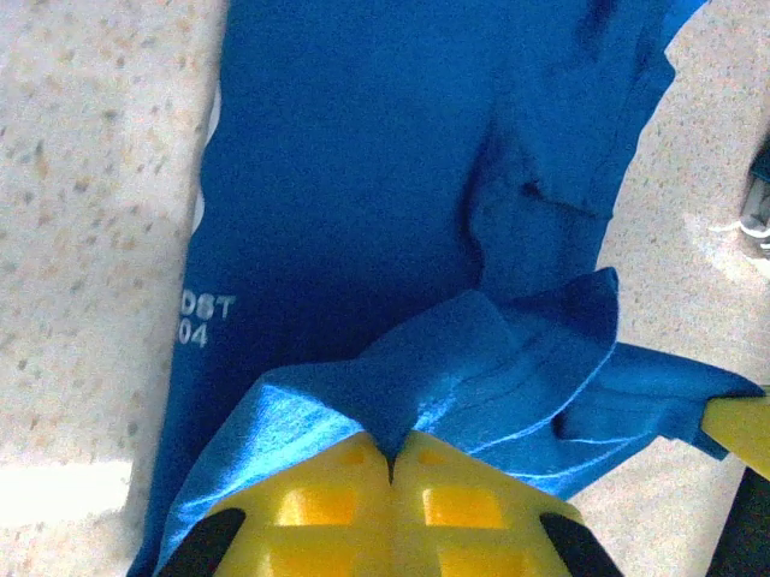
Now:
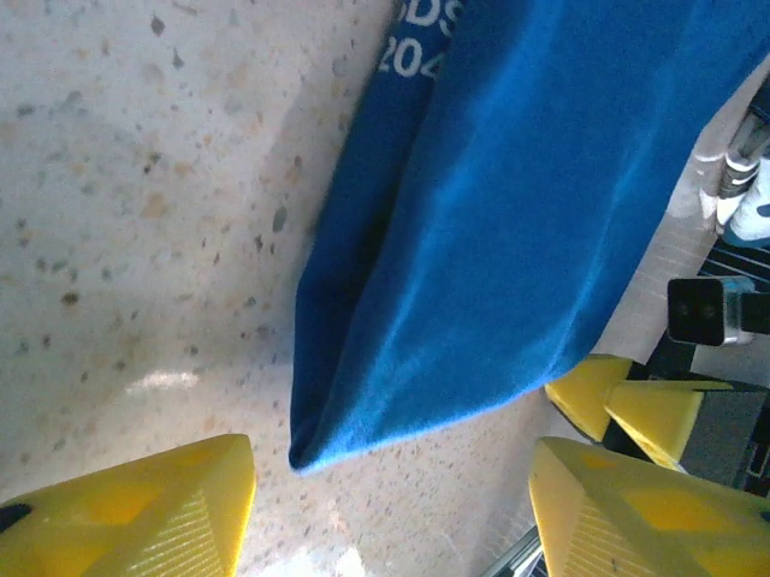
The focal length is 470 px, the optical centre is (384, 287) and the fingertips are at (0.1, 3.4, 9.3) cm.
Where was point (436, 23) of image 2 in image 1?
[194, 311]
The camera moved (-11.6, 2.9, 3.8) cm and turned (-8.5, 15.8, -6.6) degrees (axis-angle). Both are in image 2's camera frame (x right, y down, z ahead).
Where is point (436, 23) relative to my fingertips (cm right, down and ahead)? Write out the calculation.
Match in image 1: (194, 311)
Lens distortion: small
With the camera's turn undone = (194, 311) rotated by (8.5, -15.8, 6.6) degrees = (20, 204)
Parallax in x = 20 − 436 = -416 px
Pixels from centre = 20 − 384 = -364 px
Depth = (focal length × move right − pixels from centre × move ahead) / parallax = (470 × (-11.6) − (-364) × 3.8) / (-416) = (-5452 − (-1383.2)) / (-416) = -4068.8 / (-416) = 9.8 cm
Right of the camera = (x − centre x) × depth / focal length = (436 − 384) × 9.8 / 470 = 1.1 cm
Down from the camera = (y − centre y) × depth / focal length = (23 − 287) × 9.8 / 470 = -5.5 cm
From the fingertips = (right, down, depth) − fingertips = (1.1, -5.5, 9.8) − (0.1, 3.4, 9.3) = (1.0, -8.9, 0.5) cm
Is that point where the fingertips would close? no
